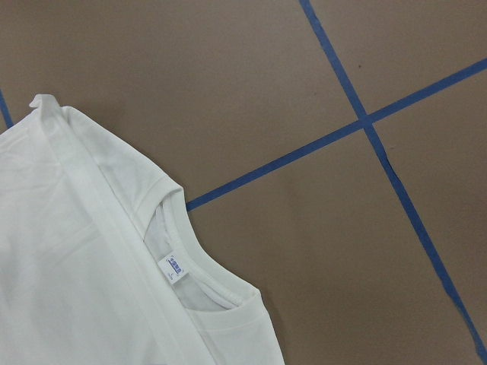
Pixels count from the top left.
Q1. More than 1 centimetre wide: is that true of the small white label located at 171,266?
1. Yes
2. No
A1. 1. Yes

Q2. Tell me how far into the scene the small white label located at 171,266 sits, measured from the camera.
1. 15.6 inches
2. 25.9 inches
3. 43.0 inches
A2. 1. 15.6 inches

